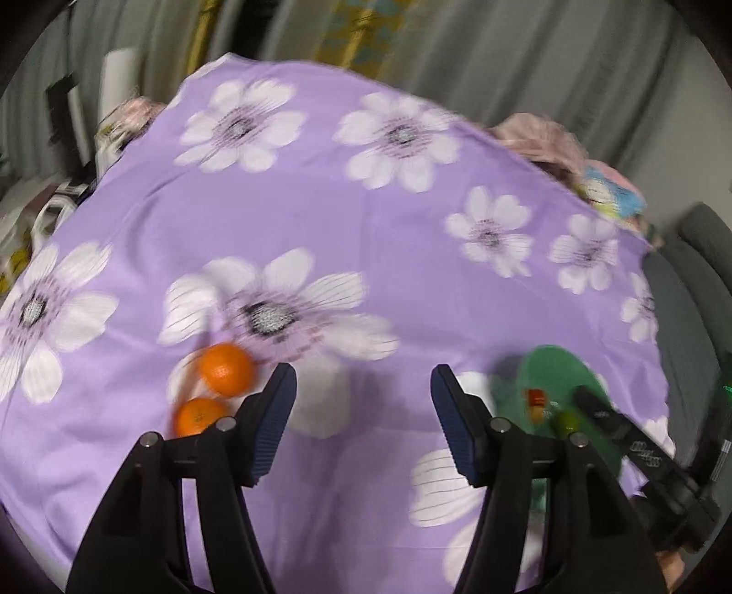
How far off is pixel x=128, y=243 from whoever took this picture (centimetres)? Roughly 24.3 cm from the viewpoint.
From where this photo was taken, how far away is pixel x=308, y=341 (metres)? Roughly 0.246 m from the viewpoint.
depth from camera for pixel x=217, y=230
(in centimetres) Approximately 32.0 cm.
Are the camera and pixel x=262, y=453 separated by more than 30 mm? Yes.
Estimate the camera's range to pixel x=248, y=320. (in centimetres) Depth: 23.2 cm.
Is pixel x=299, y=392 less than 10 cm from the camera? No.
